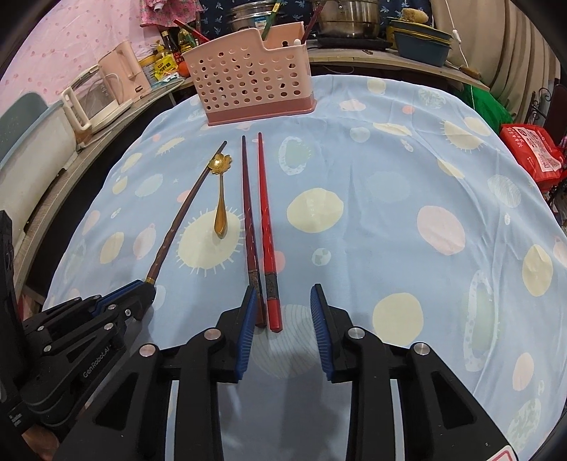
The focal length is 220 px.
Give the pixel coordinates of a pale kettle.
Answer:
(124, 71)

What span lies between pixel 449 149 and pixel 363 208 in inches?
6.24

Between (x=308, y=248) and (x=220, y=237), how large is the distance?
7.6cm

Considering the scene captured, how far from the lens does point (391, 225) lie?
0.16 metres

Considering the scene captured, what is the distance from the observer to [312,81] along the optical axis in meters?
0.33

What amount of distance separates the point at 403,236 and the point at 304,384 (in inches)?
4.86

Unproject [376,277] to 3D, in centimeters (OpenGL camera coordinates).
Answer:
(6.1, -2.6, -13.7)

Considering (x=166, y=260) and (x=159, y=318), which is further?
(x=166, y=260)

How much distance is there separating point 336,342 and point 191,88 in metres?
0.88

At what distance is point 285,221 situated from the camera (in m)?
0.18

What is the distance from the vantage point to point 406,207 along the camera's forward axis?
16.2 centimetres

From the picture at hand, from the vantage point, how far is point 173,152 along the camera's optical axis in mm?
294

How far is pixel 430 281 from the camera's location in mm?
125

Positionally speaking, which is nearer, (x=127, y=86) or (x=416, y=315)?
(x=416, y=315)

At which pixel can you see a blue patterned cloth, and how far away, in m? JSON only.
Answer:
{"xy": [389, 177], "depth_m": 0.184}

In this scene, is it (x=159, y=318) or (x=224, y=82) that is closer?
(x=159, y=318)

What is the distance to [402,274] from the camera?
0.13 m

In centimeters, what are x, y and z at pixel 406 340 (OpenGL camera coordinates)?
(7.4, -6.2, -11.0)

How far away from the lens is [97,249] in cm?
21.0
